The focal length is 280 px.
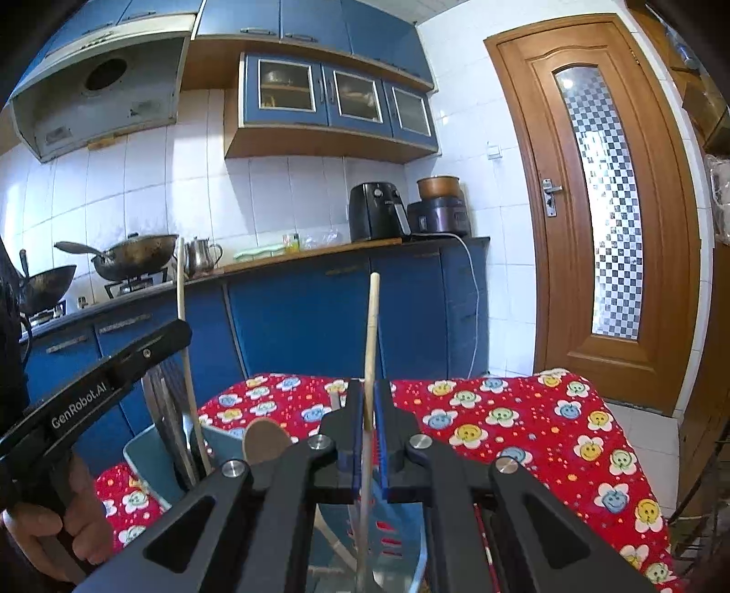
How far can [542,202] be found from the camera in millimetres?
1029

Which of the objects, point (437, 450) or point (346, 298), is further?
point (346, 298)

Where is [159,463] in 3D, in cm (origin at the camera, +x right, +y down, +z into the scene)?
(-15.2, 10.8, 14.3)

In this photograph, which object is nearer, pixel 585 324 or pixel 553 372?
pixel 553 372

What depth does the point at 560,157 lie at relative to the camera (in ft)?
2.880

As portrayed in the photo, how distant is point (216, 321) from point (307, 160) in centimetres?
99.6

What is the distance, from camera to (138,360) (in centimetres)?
10.8

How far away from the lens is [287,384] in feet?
1.457

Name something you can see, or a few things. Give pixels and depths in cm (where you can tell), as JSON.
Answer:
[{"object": "light-blue holder", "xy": [148, 461], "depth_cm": 13.5}, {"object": "wooden spoon", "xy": [267, 440], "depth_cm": 11.7}, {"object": "wooden door", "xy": [607, 205]}, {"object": "air fryer", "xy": [377, 212], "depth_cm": 113.2}, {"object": "red flowered cloth", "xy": [525, 424], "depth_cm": 25.6}]

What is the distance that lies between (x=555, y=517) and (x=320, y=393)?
0.384 metres

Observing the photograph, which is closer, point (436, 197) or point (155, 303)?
point (155, 303)

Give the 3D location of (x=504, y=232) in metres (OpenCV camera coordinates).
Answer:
(0.698, -0.427, 1.243)

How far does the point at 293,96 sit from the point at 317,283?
80.2cm

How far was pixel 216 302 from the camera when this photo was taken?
632 millimetres

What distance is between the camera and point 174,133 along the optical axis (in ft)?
2.680

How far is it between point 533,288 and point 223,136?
5.363 ft

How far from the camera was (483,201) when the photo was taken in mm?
1280

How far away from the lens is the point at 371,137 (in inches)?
43.15
